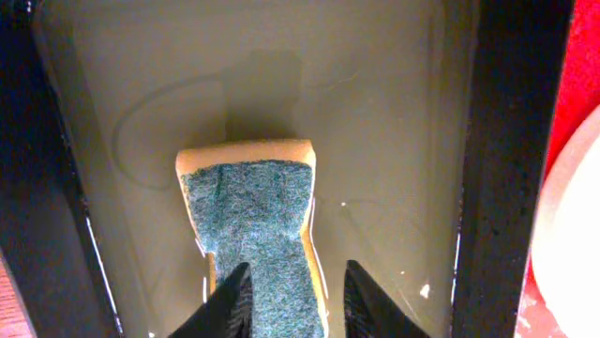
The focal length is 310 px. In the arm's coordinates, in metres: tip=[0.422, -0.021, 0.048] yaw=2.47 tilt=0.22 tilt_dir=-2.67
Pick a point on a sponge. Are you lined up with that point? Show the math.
Sponge: pixel (254, 207)
Spot straight below the gripper: (292, 237)
Gap right in the image ≈ -0.014 m
Gap up in the image ≈ 0.014 m
Image right, in the arm's axes = (cos(yaw), sin(yaw)) = (cos(2.47), sin(2.47)) = (-0.783, 0.622)
Image up, in the arm's axes = (-sin(yaw), cos(yaw)) = (-0.622, -0.783)
Move = gap right * image right + gap up * image up = -0.014 * (-0.783, 0.622) + 0.014 * (-0.622, -0.783) = (0.002, -0.020) m
Goal = tip + move = (0.422, -0.021) + (0.002, -0.020) = (0.424, -0.041) m
Distance to move = sqrt(0.002^2 + (-0.020)^2) = 0.02010 m
Lined up (within 0.02 m)? 0.02010 >= 0.02, so no
